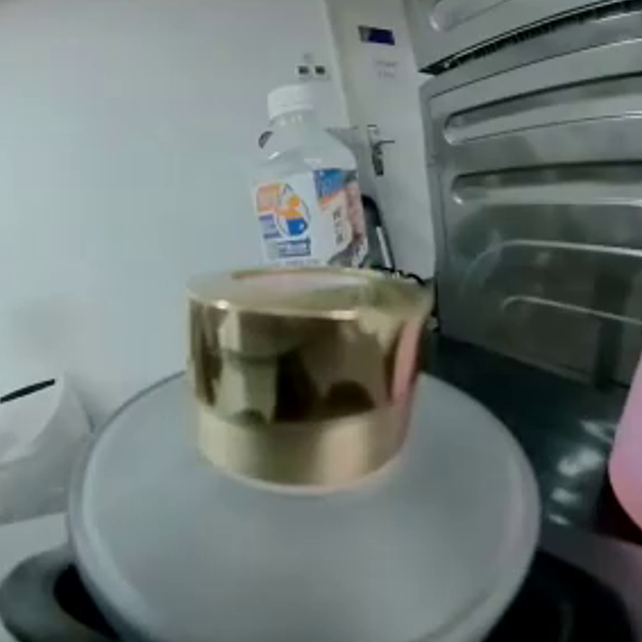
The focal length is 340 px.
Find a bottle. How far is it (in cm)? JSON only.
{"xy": [307, 182], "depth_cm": 19.8}
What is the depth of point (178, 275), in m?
1.78
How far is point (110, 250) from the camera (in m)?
1.60
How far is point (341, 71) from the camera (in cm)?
188.1
